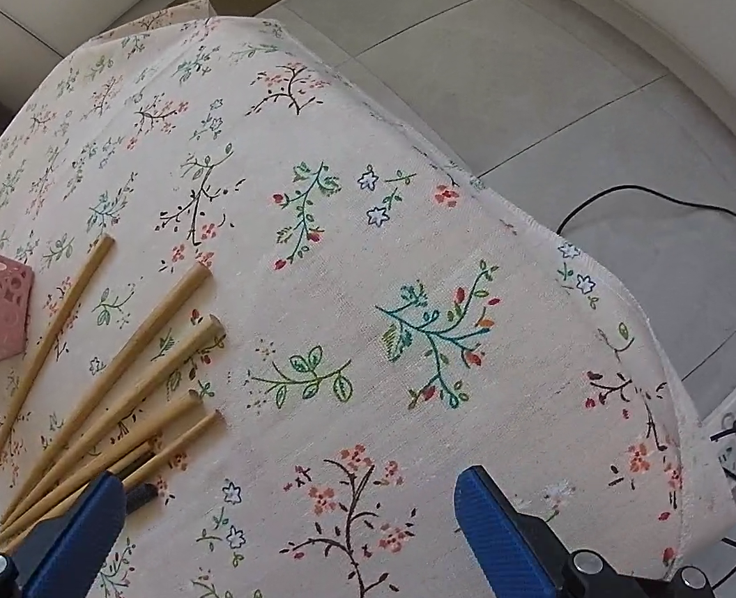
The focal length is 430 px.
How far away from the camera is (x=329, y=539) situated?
13.8 centimetres

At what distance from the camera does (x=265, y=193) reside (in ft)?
0.647

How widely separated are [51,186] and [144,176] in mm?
133

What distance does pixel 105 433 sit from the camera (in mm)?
182

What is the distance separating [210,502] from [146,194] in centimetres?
18.1

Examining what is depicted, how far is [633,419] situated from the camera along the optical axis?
12.4 cm

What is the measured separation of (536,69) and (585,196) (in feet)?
0.682

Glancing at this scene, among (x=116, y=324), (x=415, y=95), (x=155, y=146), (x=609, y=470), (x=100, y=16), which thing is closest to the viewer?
(x=609, y=470)

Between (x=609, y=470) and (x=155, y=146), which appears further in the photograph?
(x=155, y=146)

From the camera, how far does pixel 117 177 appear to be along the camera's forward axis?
24.6 cm

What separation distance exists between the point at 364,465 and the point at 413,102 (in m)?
0.502

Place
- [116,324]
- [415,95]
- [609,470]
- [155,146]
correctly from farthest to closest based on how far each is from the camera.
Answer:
[415,95] > [155,146] > [116,324] > [609,470]

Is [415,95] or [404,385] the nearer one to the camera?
[404,385]

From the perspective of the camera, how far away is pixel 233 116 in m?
0.225

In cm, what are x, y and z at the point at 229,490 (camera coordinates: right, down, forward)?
(-5.5, 7.7, 15.5)

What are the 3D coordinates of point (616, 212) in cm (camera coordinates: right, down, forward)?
(27.4, -10.2, 40.8)

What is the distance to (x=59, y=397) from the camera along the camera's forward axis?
0.202m

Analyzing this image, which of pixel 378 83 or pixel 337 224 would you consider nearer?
pixel 337 224

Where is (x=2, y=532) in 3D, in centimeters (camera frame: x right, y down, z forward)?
(-24.9, 15.7, 18.2)

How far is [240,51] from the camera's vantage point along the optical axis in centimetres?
24.8

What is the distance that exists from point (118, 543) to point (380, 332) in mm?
165

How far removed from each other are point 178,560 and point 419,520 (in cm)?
11.0

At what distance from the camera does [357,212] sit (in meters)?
0.179
